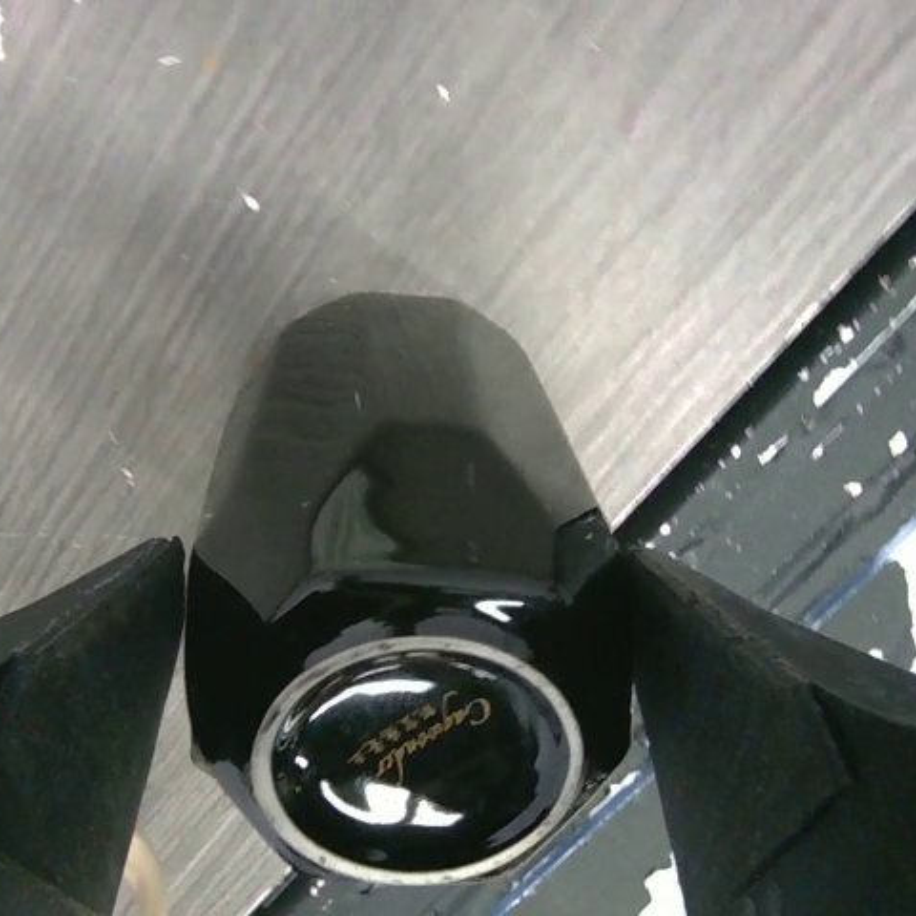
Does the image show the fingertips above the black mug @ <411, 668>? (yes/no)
Yes
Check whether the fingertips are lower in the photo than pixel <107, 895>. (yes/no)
No
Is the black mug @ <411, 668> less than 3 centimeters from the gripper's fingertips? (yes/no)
No
